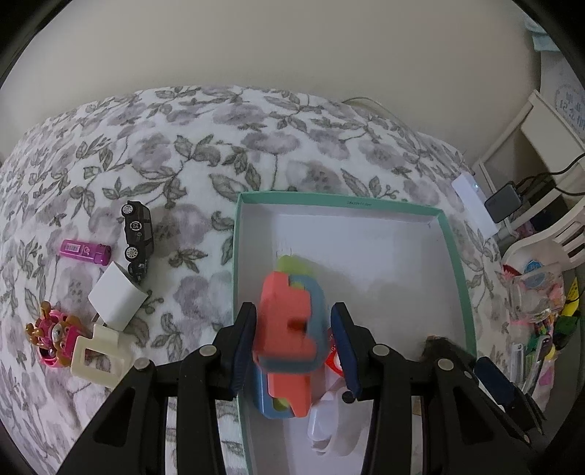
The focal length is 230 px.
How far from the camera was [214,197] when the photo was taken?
20.8 centimetres

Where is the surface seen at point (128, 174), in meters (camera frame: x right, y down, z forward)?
(-0.192, -0.091, 0.202)

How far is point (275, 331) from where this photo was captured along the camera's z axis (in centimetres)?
10.2

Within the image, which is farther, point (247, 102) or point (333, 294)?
point (247, 102)

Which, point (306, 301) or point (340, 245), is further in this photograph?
point (340, 245)

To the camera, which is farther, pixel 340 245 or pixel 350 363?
pixel 340 245

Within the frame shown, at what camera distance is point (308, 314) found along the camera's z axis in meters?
0.115

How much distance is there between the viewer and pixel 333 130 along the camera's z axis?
28.2cm

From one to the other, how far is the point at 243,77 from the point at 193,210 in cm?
29.2

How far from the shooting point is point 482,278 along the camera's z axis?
0.760 feet

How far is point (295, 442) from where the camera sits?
0.131 meters

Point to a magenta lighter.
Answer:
(85, 251)

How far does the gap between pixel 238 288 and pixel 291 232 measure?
0.228 ft

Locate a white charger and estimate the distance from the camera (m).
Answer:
(116, 296), 0.132 m

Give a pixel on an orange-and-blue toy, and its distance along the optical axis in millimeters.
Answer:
(288,329), 105 millimeters

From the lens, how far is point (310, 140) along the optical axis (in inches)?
10.40

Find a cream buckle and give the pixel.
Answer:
[97, 360]

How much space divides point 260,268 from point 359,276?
0.089m

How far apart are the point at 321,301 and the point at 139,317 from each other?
5.91 inches

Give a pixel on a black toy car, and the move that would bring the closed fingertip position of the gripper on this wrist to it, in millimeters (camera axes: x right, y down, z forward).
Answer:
(137, 229), offset (-128, -53, 24)

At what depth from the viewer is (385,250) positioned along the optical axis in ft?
0.701

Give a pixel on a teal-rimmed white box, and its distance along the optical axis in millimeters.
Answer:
(456, 256), 199 millimeters

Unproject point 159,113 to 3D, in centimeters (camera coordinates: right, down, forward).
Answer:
(-20.3, -21.1, 25.3)
